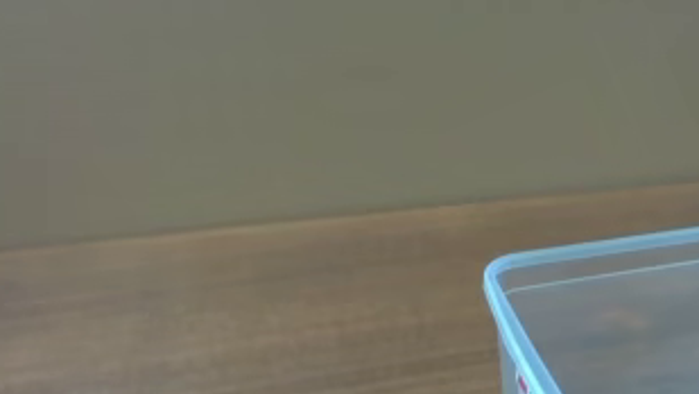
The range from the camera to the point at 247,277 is 21.2 inches.
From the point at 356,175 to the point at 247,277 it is 5.3 inches.
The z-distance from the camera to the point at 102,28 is 22.4 inches.
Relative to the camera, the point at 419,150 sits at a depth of 24.2 inches.
